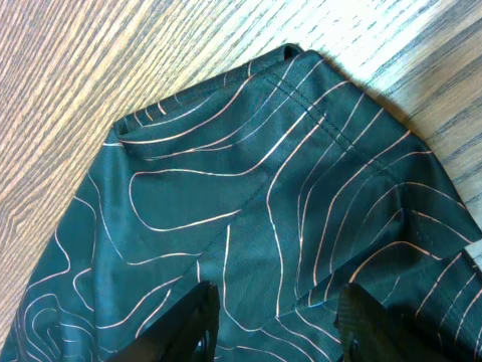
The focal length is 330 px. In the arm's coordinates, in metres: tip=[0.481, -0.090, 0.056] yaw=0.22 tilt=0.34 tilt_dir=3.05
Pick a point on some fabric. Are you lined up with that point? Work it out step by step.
Fabric: pixel (263, 189)
Spot straight below the gripper: (318, 218)
Error right in the image ~ -0.026 m
Error up in the image ~ 0.010 m
Image right, in the arm's axes = (cos(yaw), sin(yaw)) = (cos(0.22), sin(0.22)) = (0.976, 0.218)
Image up, in the arm's axes = (-sin(yaw), cos(yaw)) = (-0.218, 0.976)
Move = error right * image right + error up * image up = -0.026 * (0.976, 0.218) + 0.010 * (-0.218, 0.976) = (-0.028, 0.004) m
New position = tip + move = (0.481, -0.090) + (-0.028, 0.004) = (0.453, -0.086) m
Distance to move = sqrt((-0.028)**2 + 0.004**2) = 0.028 m
Lined up (within 0.02 m)? 0.028 >= 0.02, so no
